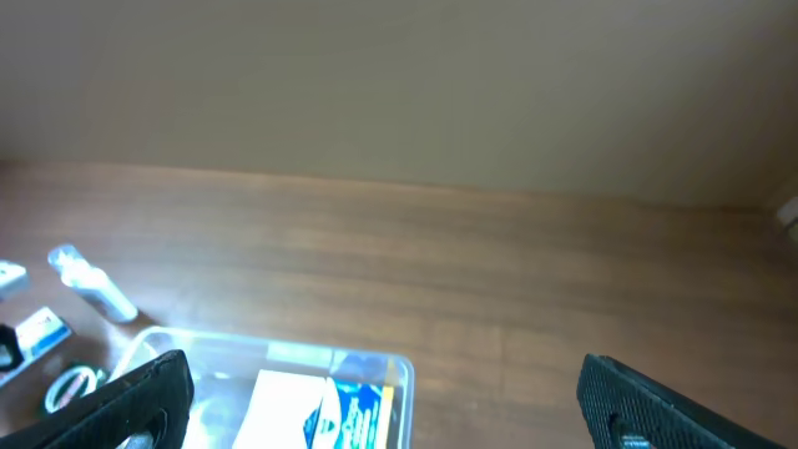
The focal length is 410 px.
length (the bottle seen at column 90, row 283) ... 5.5 in
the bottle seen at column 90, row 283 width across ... 1.7 in
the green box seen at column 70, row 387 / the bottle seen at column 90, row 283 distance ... 4.9 in
